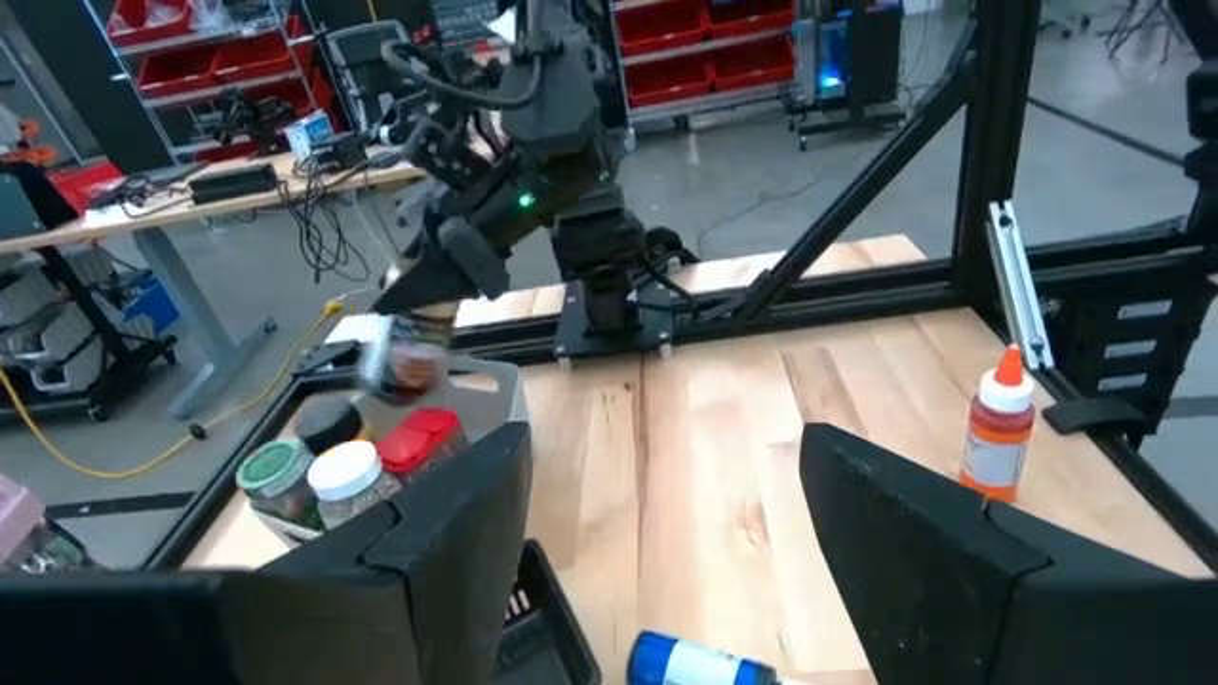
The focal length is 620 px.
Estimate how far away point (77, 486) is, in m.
2.14
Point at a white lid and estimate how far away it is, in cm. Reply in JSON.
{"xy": [345, 472], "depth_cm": 39.3}
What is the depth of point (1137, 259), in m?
0.60
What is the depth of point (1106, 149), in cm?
298.0
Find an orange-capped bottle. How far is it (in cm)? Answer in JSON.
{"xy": [1000, 411], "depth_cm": 37.1}
